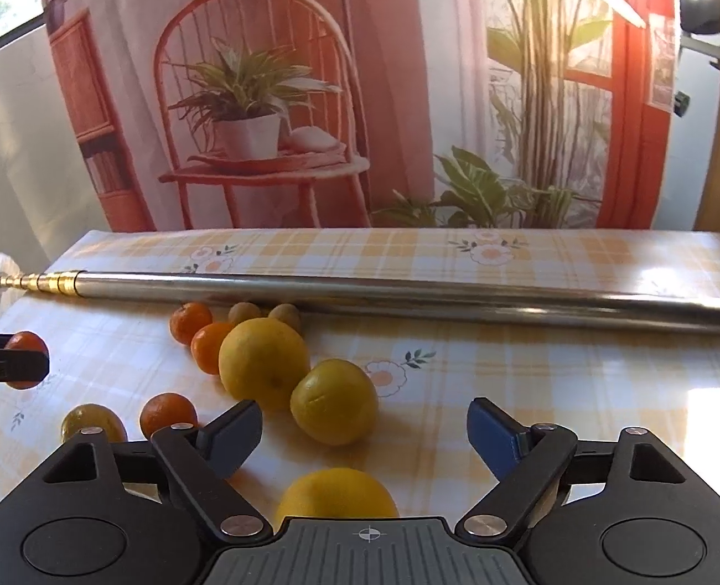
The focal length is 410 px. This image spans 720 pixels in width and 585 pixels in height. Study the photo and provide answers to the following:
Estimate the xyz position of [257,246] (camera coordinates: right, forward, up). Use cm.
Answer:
(-10.7, 41.8, 4.8)

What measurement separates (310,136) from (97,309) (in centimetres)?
45.1

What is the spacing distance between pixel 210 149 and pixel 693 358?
0.799m

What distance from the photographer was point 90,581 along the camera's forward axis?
0.037 metres

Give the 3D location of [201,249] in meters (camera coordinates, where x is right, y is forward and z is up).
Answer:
(-0.175, 0.431, 0.048)

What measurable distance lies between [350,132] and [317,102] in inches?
2.95

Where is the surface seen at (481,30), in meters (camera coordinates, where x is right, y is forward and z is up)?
(0.169, 0.479, 0.370)

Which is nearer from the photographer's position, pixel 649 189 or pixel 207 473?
pixel 207 473

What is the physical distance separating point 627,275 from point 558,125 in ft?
1.086

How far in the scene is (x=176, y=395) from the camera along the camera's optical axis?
230mm

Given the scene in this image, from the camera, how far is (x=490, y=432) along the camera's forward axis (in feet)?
0.351

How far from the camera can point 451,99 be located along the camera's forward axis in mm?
562

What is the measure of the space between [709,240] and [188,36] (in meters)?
0.828

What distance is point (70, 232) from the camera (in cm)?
106.8

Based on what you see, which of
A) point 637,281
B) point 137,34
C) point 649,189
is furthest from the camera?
point 137,34

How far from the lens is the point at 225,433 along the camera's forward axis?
0.328 ft

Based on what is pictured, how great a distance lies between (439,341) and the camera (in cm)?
27.2

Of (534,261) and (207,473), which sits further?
(534,261)

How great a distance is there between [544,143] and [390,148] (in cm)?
24.7

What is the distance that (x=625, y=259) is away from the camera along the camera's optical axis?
1.045 ft

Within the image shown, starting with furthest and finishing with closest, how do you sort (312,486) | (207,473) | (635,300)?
(635,300) > (312,486) > (207,473)

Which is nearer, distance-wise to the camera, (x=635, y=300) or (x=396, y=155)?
(x=635, y=300)

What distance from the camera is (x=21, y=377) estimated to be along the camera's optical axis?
0.157m
